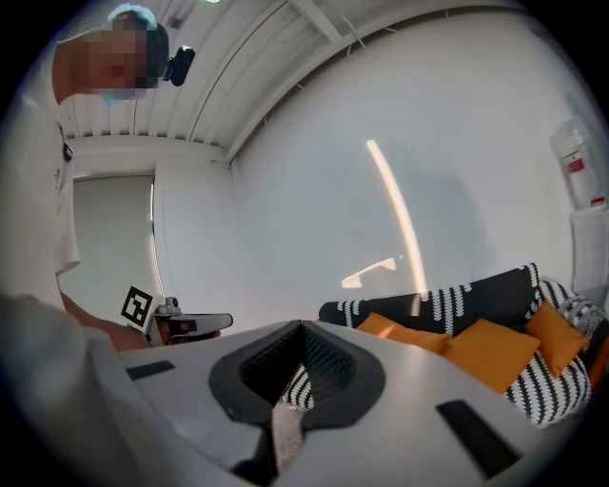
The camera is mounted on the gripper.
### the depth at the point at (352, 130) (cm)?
87 centimeters.

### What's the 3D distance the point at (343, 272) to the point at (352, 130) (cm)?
108 centimeters.

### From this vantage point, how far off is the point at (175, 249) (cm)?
118 centimeters.

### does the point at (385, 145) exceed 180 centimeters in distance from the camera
No.

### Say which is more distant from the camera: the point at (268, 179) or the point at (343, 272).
The point at (268, 179).

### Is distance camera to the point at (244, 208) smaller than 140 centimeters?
No.

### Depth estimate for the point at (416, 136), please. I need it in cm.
62 centimeters.

